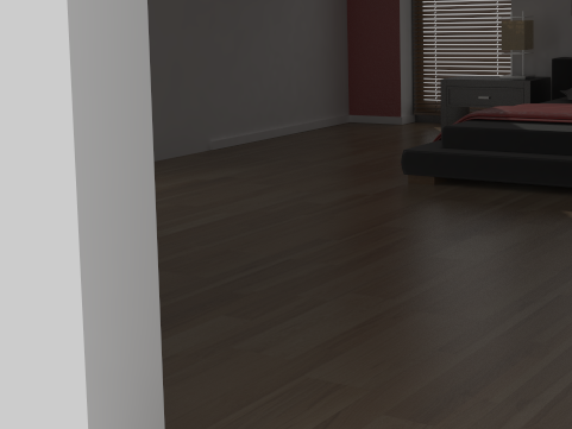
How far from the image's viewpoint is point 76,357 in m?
1.87

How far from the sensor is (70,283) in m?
1.85

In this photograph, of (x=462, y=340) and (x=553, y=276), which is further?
(x=553, y=276)

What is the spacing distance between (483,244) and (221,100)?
3.49 metres

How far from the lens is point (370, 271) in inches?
156

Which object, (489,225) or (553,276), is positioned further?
(489,225)

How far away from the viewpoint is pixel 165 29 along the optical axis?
689cm

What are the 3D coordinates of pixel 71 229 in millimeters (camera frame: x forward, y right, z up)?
(1824, -369, -26)

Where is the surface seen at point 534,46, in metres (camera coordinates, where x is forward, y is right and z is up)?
(7.79, 1.85, 1.25)

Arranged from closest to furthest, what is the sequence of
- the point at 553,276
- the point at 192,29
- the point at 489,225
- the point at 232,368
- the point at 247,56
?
the point at 232,368, the point at 553,276, the point at 489,225, the point at 192,29, the point at 247,56

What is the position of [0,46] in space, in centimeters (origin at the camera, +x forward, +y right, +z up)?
(185, -51, 30)

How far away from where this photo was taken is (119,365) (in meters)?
1.94

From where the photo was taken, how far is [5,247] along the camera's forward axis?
1931 mm

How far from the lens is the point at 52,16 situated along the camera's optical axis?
5.79ft

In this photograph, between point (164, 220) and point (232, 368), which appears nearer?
point (232, 368)

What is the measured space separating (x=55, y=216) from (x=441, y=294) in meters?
2.03

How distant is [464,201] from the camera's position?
5.27 meters

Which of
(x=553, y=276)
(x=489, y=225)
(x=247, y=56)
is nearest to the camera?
(x=553, y=276)

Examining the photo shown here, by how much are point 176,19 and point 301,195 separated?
2031 mm

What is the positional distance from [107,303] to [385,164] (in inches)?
187

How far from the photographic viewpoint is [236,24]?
7.52 meters

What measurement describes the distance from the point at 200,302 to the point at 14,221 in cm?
174

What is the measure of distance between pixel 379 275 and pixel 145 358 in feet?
6.56
